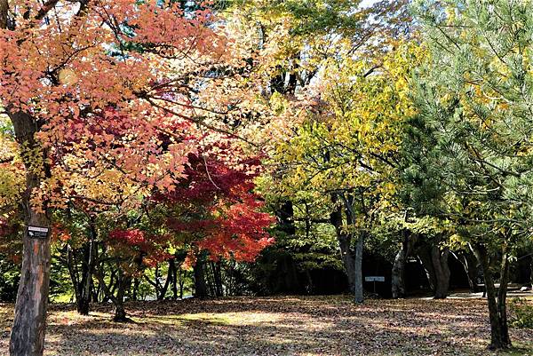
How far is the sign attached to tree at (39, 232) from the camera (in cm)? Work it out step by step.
Opposite edges: (27, 231), (48, 233)
Real span ≈ 28.1 cm
Span in pixels = sqrt((48 - 27)^2 + (233 - 231)^2) = 21 px
Focal length ≈ 510 px
Distance = focal length * real span / span in pixels = 510 * 28.1 / 21 = 682.4 cm
